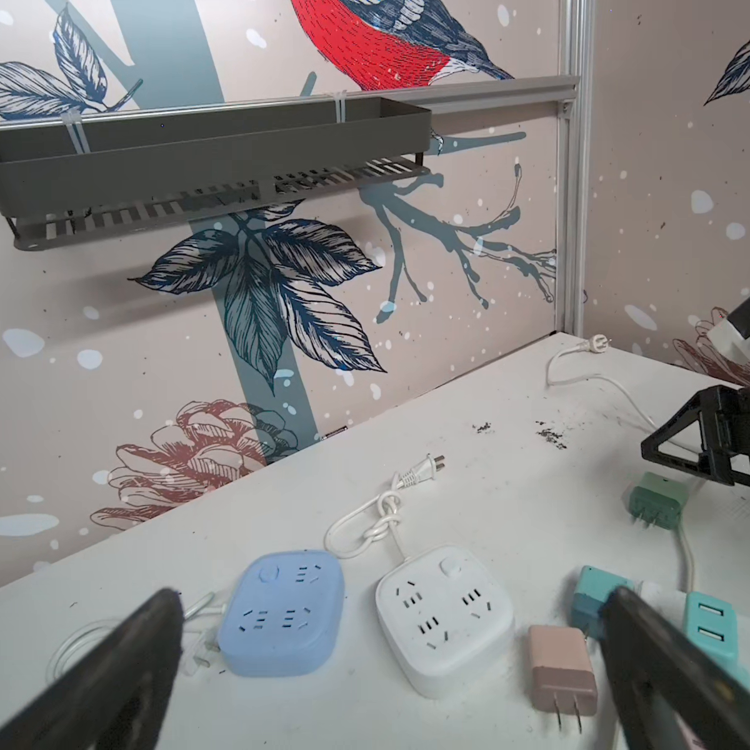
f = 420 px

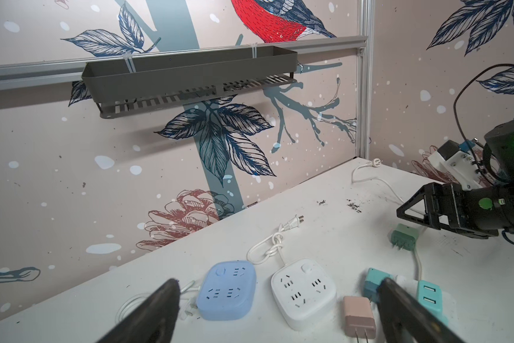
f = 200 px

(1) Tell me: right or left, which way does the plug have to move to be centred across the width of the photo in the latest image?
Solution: Left
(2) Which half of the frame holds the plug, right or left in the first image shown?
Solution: Right
